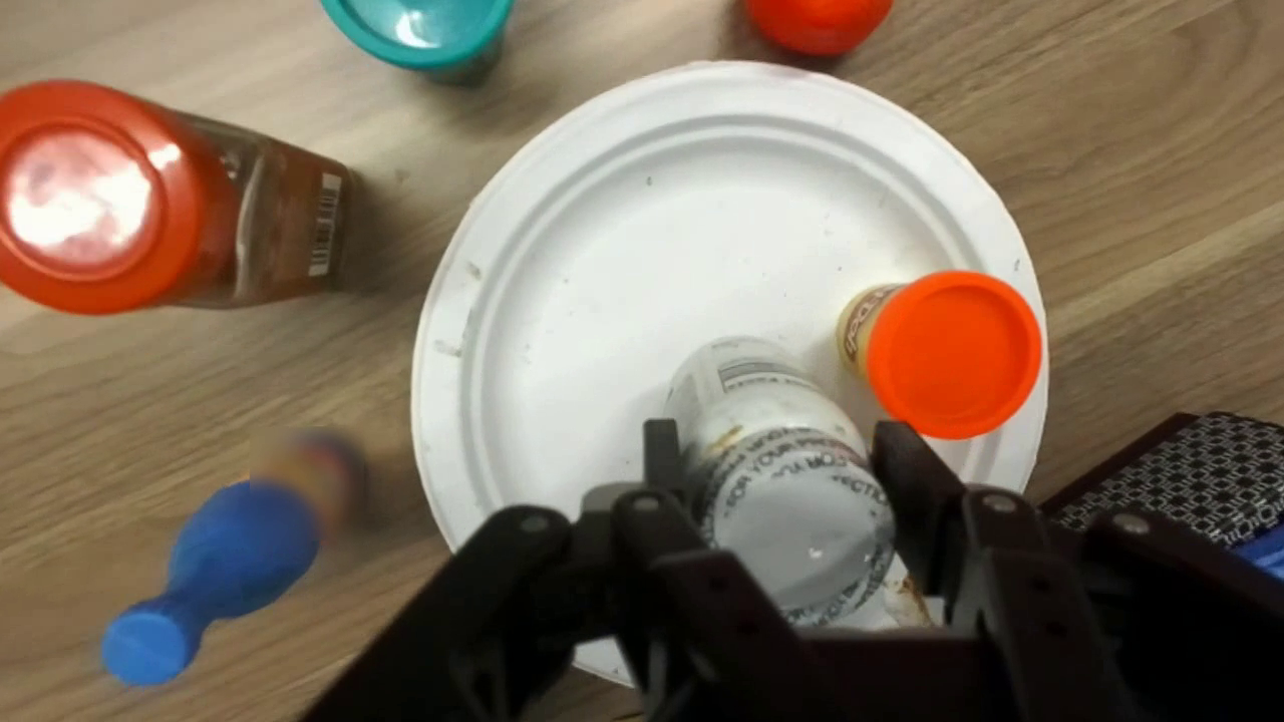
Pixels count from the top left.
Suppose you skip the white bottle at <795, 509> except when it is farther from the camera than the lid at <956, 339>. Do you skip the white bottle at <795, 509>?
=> yes
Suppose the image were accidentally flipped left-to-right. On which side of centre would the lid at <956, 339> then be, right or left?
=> left
